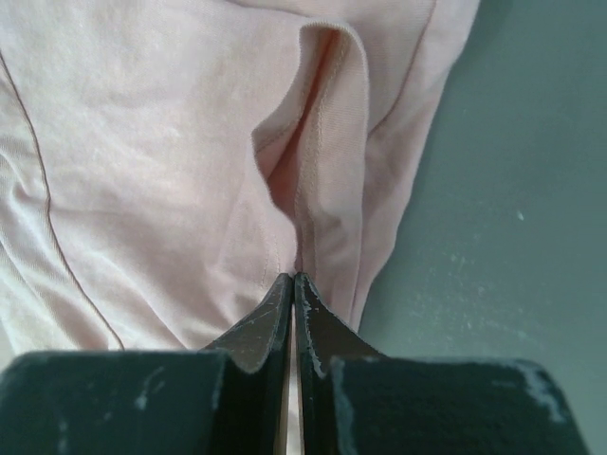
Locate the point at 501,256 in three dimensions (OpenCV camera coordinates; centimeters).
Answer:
(8.0, 1.0, 14.9)

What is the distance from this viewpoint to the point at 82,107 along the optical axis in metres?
0.167

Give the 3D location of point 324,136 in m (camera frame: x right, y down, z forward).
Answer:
(0.008, -0.036, 0.145)

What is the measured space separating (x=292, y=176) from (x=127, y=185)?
79 millimetres

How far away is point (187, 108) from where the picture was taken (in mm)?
157

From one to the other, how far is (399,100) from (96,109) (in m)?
0.132

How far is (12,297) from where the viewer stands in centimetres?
19.8

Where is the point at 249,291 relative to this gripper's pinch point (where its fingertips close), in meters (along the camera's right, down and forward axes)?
(-0.020, 0.007, 0.019)

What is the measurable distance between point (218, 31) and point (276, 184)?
64 mm

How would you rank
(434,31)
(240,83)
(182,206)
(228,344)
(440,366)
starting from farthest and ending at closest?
(182,206)
(240,83)
(434,31)
(228,344)
(440,366)

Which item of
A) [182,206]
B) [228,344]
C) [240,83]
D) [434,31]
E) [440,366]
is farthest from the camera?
[182,206]

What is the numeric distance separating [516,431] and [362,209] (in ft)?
0.408

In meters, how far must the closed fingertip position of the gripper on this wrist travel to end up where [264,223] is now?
0.029

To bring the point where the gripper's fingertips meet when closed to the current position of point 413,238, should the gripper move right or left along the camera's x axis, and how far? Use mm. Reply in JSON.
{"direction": "right", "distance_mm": 50}

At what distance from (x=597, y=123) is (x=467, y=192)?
0.159ft

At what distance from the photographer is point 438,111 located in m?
0.143

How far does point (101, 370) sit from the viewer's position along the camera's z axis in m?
0.033

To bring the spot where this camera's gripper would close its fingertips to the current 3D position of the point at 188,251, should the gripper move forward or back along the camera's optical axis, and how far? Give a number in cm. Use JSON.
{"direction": "forward", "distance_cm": 2.4}

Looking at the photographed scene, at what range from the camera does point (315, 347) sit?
7.8 centimetres

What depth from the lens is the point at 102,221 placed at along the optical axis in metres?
0.176

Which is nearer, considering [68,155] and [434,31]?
[434,31]

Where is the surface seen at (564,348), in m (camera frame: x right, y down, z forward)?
(0.107, 0.048, 0.150)

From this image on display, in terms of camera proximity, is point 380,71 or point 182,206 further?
point 182,206

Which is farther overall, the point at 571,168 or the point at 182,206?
the point at 182,206

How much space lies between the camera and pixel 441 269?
15.6cm

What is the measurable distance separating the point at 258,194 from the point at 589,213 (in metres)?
0.128

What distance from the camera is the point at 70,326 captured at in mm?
193
